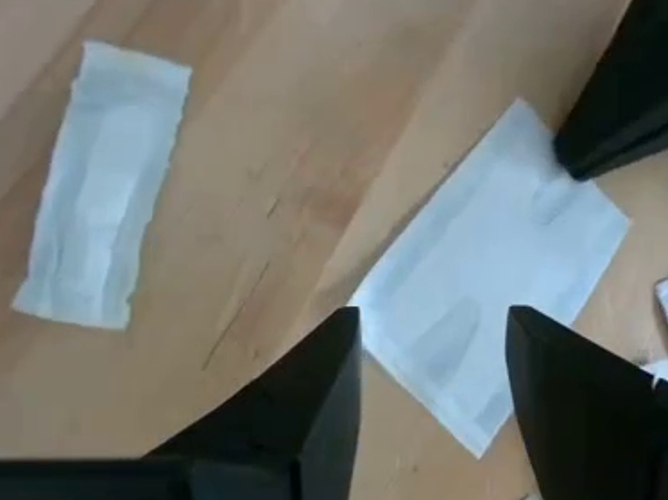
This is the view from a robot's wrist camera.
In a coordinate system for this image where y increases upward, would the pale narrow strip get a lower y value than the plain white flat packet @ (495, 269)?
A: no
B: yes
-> A
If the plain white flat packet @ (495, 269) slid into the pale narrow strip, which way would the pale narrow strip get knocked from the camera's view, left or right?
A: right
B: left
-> B
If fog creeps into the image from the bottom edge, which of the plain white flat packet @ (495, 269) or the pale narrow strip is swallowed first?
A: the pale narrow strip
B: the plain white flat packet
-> B
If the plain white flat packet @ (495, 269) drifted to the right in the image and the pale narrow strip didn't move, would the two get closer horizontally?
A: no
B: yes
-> A
